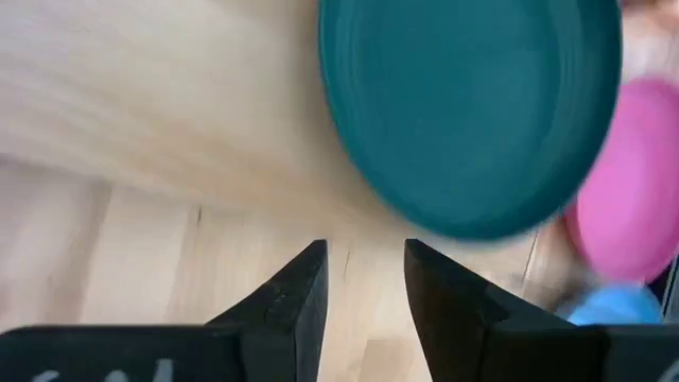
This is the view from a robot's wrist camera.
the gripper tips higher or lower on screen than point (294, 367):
higher
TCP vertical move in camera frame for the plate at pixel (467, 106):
up
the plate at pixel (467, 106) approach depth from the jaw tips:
4.3 in
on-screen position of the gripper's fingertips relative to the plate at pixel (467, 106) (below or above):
below
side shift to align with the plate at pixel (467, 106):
2.5 in right
